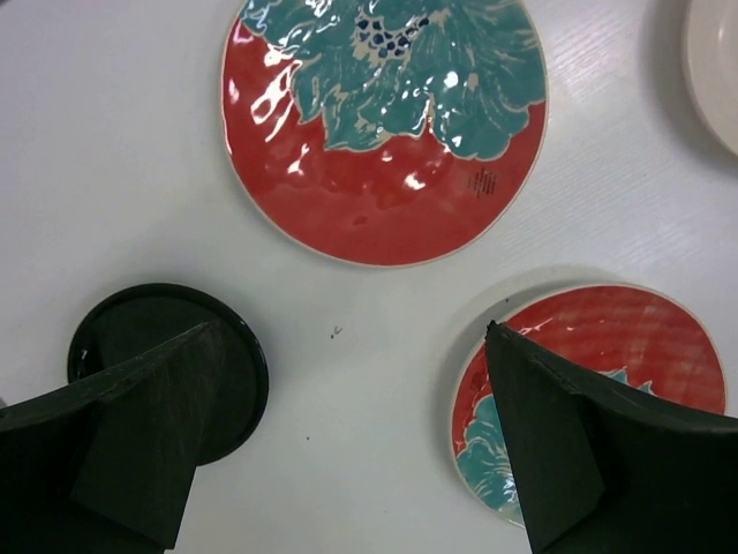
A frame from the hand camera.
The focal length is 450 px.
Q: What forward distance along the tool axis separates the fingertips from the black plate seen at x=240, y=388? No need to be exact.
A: about 8 centimetres
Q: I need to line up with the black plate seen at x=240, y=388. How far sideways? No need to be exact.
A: left: 9 centimetres
